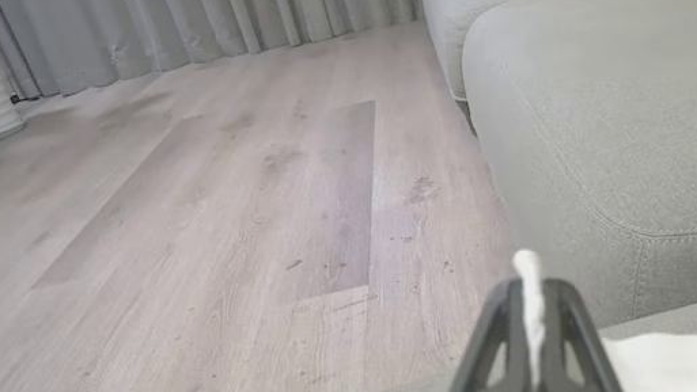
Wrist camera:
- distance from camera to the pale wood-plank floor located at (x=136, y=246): 165.3cm.
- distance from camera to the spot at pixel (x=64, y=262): 167.6cm.
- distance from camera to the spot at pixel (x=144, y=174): 212.9cm.
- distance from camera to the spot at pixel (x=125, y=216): 184.2cm.
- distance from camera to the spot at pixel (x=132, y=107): 303.7cm.
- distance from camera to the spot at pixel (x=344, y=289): 120.6cm.
